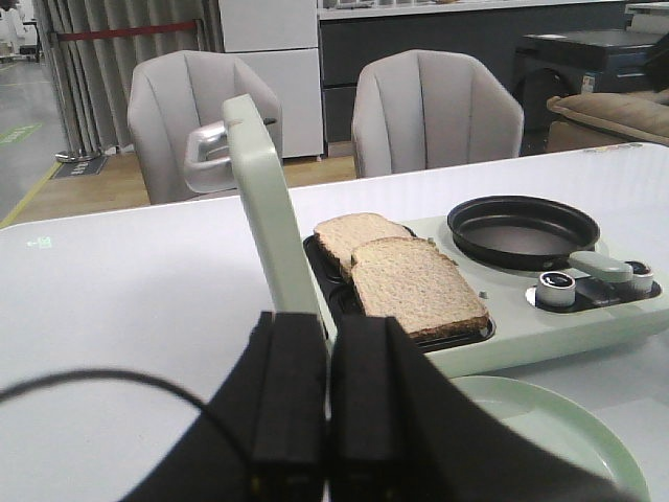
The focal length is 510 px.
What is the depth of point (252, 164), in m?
0.336
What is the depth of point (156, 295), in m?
0.637
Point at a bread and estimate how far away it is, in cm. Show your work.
Location: (405, 281)
Opposite edges: (358, 298), (462, 277)
Size in pixels = sqrt((462 - 358)^2 + (298 - 277)^2) = 106 px
Actual size: about 10.3 cm
Distance = focal length * actual size / size in pixels = 510 * 10.3 / 106 = 49.6 cm
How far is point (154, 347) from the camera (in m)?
0.543
